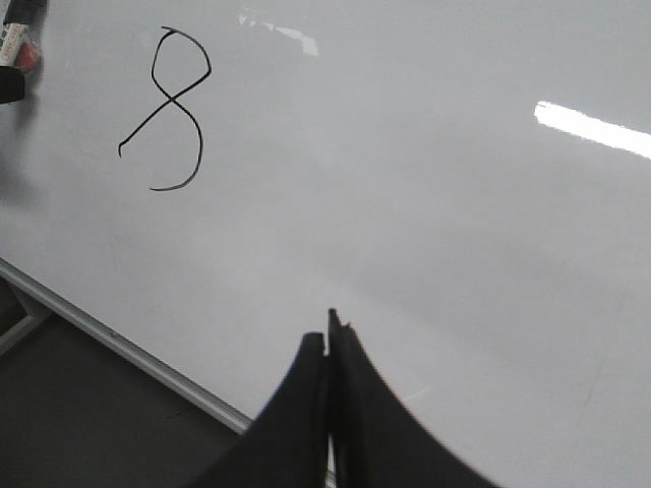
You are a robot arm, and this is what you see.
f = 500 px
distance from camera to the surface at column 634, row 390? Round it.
The camera is 28 centimetres from the surface at column 634, row 390.

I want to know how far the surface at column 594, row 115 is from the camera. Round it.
I'd estimate 28 centimetres.

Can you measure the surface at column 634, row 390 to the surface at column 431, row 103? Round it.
Roughly 20 centimetres.

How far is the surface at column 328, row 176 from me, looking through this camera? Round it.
It's 35 centimetres away.

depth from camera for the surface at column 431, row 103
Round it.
Looks like 31 centimetres.

